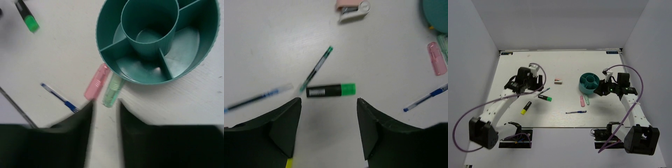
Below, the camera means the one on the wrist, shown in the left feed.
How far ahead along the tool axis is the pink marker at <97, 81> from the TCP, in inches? 4.2 in
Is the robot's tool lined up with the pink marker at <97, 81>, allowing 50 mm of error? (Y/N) N
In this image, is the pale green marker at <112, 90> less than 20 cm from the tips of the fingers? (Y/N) Y
